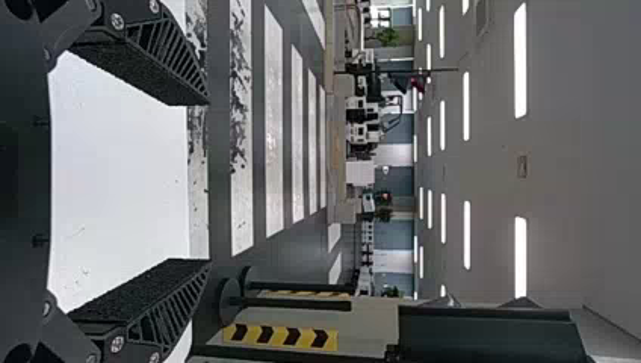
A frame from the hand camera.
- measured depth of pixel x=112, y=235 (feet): 1.4
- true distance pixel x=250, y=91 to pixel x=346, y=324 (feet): 6.6
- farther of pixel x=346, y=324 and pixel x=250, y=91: pixel x=250, y=91
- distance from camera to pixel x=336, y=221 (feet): 21.9
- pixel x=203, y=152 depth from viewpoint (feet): 6.7
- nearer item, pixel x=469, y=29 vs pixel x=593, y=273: pixel x=593, y=273
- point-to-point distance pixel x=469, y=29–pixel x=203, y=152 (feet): 18.7
